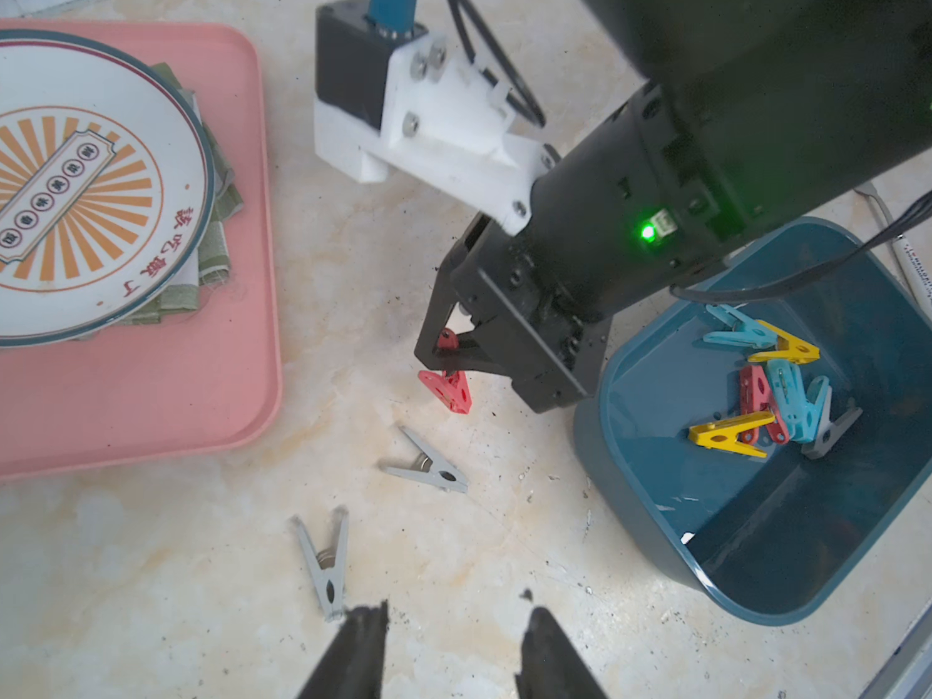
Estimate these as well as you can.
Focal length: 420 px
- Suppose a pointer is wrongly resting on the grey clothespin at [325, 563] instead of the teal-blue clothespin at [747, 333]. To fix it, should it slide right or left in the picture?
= right
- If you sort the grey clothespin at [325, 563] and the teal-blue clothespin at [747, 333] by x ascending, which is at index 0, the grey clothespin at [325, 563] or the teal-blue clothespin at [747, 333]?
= the grey clothespin
